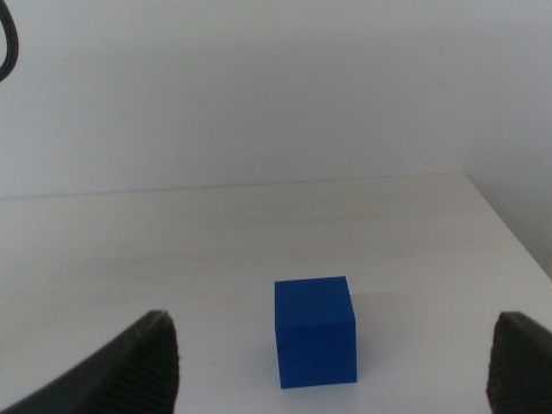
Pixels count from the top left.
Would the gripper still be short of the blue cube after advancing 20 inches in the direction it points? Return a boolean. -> False
